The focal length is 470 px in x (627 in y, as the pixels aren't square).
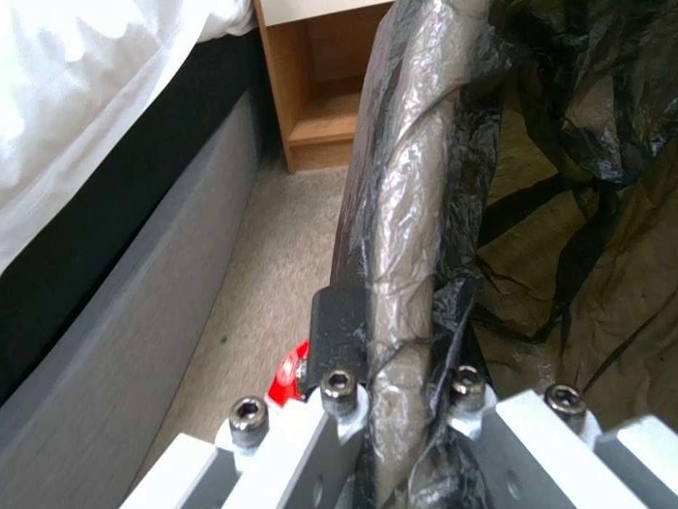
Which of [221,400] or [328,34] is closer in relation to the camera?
[221,400]

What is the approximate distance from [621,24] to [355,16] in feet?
3.717

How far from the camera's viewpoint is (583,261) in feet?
0.751

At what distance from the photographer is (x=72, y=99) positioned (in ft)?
1.641

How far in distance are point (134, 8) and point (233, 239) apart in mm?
428

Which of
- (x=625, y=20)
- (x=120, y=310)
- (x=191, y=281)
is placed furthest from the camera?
(x=191, y=281)

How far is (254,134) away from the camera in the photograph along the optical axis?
1116 mm

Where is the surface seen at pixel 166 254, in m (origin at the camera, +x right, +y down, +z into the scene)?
(-0.258, -0.001, 0.708)

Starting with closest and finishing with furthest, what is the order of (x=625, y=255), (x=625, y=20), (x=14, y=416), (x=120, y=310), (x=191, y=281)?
1. (x=625, y=20)
2. (x=625, y=255)
3. (x=14, y=416)
4. (x=120, y=310)
5. (x=191, y=281)

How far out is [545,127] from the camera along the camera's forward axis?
0.214 meters

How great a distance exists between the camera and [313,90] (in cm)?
127.9

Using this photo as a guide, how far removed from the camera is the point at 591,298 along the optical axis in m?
0.230

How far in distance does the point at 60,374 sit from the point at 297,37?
0.842 metres

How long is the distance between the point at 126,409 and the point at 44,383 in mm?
134

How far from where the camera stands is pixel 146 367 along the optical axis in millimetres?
674

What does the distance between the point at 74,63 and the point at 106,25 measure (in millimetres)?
61

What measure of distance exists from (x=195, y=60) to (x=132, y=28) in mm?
250

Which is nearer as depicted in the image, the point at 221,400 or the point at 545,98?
the point at 545,98

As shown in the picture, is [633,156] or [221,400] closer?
[633,156]

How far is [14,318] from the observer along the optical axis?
49.6 centimetres

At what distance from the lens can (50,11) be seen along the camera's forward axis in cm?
49.2

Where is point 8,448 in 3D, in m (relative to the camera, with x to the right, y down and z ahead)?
(-0.327, 0.144, 0.468)

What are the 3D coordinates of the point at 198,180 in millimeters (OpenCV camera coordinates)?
(-240, -95, 804)
